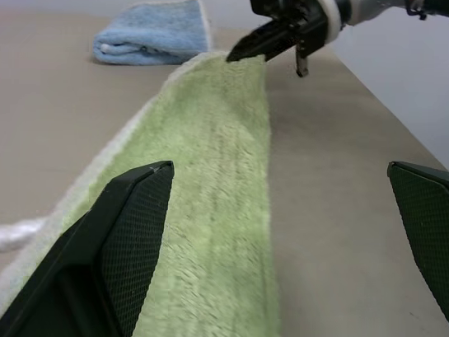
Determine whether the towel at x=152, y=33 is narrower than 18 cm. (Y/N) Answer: Y
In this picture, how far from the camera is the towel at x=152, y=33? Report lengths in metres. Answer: Looks like 0.373 m.
